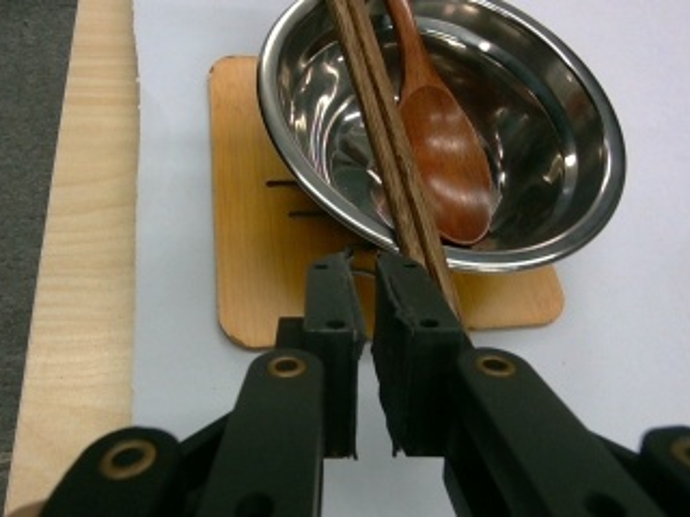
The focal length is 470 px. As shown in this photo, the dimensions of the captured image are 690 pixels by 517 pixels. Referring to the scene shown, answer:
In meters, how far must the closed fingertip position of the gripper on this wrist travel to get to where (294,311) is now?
0.064

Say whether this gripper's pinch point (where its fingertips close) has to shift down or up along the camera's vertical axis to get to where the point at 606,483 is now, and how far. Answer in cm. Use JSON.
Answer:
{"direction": "down", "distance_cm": 1.6}

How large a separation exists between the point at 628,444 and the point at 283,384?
0.170 metres

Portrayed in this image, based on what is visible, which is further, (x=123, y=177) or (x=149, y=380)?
(x=123, y=177)

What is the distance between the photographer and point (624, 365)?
195 mm

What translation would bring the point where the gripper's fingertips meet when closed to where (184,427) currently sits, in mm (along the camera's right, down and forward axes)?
(-57, 48, 36)

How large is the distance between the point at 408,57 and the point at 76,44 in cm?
17.4

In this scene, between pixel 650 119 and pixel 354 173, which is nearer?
pixel 354 173

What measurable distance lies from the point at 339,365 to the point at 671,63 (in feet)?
1.078

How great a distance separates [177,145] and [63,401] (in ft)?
0.361

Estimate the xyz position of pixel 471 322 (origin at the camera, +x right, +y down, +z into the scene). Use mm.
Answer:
(49, 25, 186)

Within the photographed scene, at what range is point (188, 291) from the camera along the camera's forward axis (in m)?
0.170

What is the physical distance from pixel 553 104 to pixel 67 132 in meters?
0.216

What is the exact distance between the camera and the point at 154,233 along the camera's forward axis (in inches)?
6.98

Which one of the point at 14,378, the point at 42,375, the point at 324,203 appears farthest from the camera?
the point at 14,378

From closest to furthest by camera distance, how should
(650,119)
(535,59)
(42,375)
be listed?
(42,375), (535,59), (650,119)

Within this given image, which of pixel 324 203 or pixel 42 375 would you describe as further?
pixel 42 375

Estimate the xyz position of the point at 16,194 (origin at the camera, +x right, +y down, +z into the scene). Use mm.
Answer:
(-623, -121, 848)

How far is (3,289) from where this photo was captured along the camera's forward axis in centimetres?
77.2

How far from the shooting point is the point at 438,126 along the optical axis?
0.189 metres

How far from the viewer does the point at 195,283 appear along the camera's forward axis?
6.77 inches

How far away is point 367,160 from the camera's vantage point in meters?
0.204

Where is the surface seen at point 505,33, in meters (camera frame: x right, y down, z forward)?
(0.068, -0.096, 0.201)

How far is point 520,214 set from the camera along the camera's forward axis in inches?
7.44

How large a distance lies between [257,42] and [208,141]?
0.223 feet

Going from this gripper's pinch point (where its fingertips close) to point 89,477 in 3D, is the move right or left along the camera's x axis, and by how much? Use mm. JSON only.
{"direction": "left", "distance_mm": 34}

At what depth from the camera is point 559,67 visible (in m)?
0.194
